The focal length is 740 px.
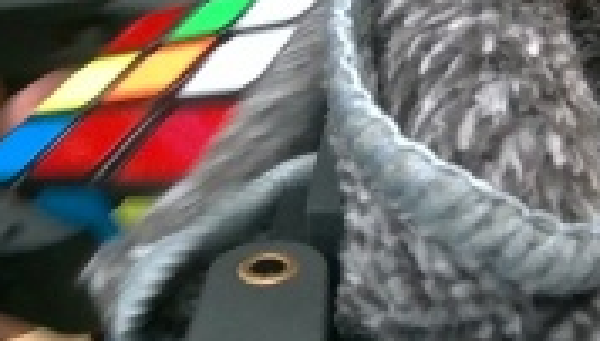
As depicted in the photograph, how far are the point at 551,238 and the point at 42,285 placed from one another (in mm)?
83

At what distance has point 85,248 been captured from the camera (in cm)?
12.0

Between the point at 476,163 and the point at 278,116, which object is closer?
the point at 476,163

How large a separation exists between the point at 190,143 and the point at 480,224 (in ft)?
0.220

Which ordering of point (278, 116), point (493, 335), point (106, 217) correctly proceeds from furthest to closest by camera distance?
point (106, 217) → point (278, 116) → point (493, 335)

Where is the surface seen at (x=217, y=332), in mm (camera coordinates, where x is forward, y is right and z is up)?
(65, -7, -13)

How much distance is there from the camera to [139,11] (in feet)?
0.548

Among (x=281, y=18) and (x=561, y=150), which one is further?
(x=281, y=18)

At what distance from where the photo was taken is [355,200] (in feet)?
0.238

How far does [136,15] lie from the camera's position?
0.167m

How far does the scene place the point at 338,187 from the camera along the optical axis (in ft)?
0.251

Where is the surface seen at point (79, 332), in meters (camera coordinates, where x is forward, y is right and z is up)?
(0.127, -0.035, -0.026)

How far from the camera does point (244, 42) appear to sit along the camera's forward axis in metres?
0.138

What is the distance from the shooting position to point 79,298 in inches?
4.81

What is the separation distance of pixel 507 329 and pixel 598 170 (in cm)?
1.8

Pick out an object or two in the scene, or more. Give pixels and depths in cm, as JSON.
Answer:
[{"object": "cube", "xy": [146, 99], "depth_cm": 13.5}, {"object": "bunched grey fuzzy cloth", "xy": [541, 55], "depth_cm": 6.9}]

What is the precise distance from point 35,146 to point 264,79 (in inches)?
1.71

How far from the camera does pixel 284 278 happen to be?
70 millimetres
